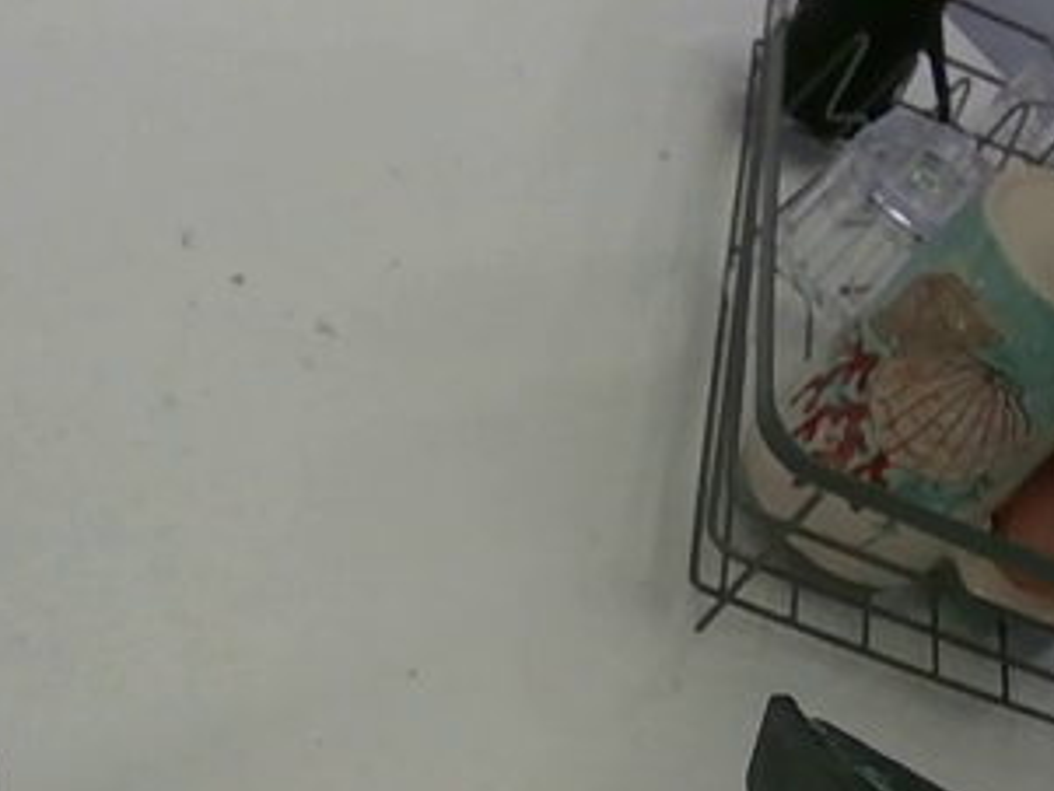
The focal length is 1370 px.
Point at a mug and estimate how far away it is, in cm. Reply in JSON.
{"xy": [852, 47], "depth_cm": 63.8}
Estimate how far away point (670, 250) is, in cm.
62.9
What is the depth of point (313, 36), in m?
0.64
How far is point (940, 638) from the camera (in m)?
0.53
